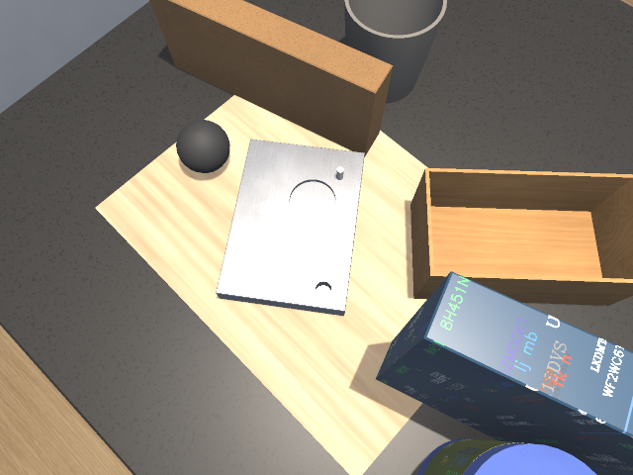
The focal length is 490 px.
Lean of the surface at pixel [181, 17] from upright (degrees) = 0
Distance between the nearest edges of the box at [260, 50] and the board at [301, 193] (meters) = 0.005
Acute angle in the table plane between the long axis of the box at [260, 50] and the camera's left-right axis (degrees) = 29
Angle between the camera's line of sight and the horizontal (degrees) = 69
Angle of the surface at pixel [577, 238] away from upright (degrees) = 90
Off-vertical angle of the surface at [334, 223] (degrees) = 90
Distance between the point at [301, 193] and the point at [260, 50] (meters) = 0.103
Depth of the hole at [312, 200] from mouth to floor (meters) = 0.003
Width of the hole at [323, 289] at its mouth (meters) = 0.011
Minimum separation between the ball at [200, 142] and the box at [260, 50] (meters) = 0.042
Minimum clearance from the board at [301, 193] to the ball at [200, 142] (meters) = 0.013
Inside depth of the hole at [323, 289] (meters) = 0.011
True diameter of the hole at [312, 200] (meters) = 0.034
